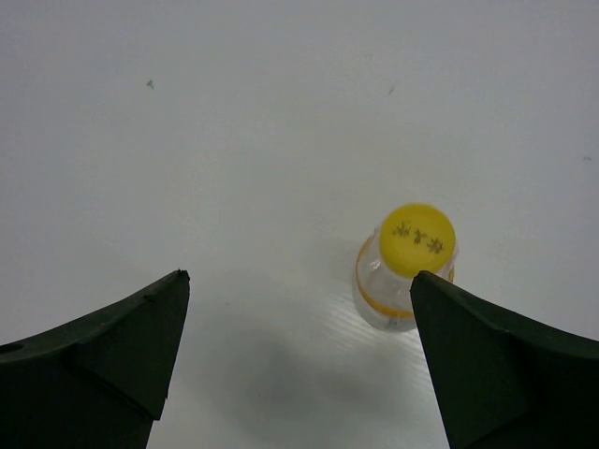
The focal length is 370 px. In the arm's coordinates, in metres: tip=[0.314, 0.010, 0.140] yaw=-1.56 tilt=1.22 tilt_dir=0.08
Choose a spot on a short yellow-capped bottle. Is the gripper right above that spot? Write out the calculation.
Short yellow-capped bottle: at (404, 267)
Where the gripper would land: (333, 323)
Offset right in the picture ≈ 0.043 m
Offset up in the picture ≈ 0.007 m
Picture right, in the arm's axes = (cos(yaw), sin(yaw)) = (cos(-1.56), sin(-1.56)) = (0.011, -1.000)
Picture up, in the arm's axes = (-sin(yaw), cos(yaw)) = (1.000, 0.011)
Move = offset right × picture right + offset up × picture up = 0.043 × (0.011, -1.000) + 0.007 × (1.000, 0.011) = (0.007, -0.043) m
New position = tip + move = (0.314, 0.010) + (0.007, -0.043) = (0.321, -0.033) m
Length of the move = √(0.007² + (-0.043)²) = 0.044 m
Lined up (within 0.02 m)? 0.044 ≥ 0.02, so no
